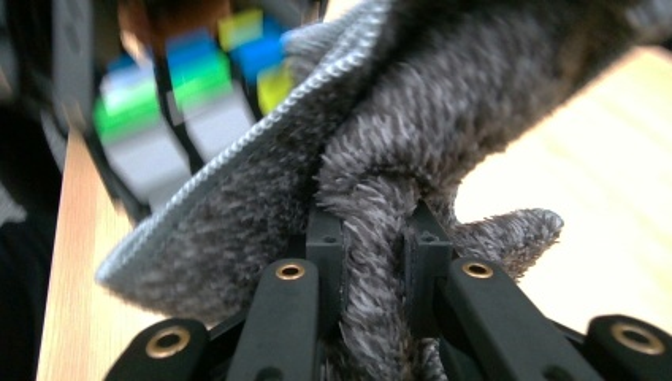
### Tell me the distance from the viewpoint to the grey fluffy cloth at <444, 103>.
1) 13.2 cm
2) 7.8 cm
2)

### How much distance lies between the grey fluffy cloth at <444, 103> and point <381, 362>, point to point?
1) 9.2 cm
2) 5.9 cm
2)

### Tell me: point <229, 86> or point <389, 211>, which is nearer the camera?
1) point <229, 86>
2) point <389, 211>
2)

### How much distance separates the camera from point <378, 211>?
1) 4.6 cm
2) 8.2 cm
2)

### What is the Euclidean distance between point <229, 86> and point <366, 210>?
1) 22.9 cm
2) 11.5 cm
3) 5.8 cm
3)

